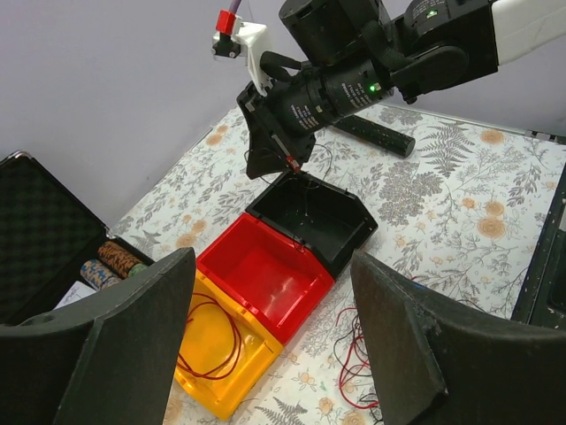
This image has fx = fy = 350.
Measured in 3D, the distance from the point at (24, 276) to the point at (399, 165) is 70.5cm.
The point at (24, 276) appears at a camera distance of 58.8cm.
Comparing how far the point at (62, 330) and the point at (301, 183) are from the camera, the farther is the point at (301, 183).
The point at (58, 99) has a depth from the camera of 58.6cm.
In camera coordinates, the point at (348, 57) has a depth of 30.3cm.
By my estimate, the point at (399, 165) is 66.9cm from the camera.
From the viewpoint of this photo, the point at (51, 121) is 58.9cm away.
distance from the point at (51, 121) to the point at (301, 183) is roughly 44.3cm
